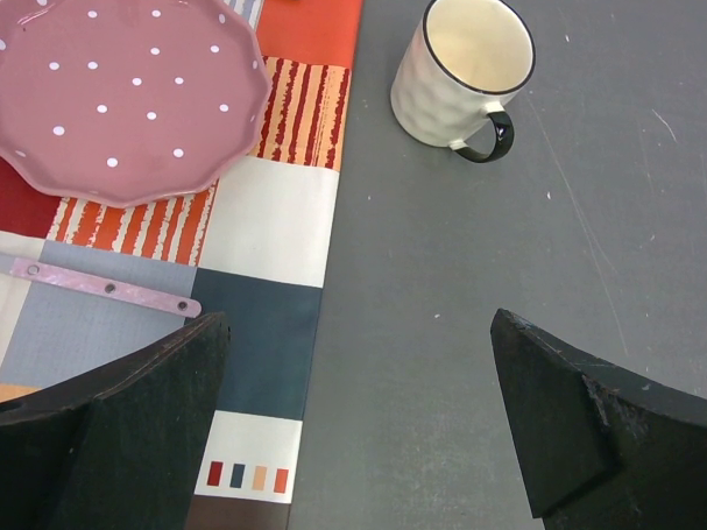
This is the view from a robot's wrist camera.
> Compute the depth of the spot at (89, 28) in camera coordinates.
33 centimetres
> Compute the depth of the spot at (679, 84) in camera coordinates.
49 centimetres
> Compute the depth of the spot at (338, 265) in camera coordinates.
34 centimetres
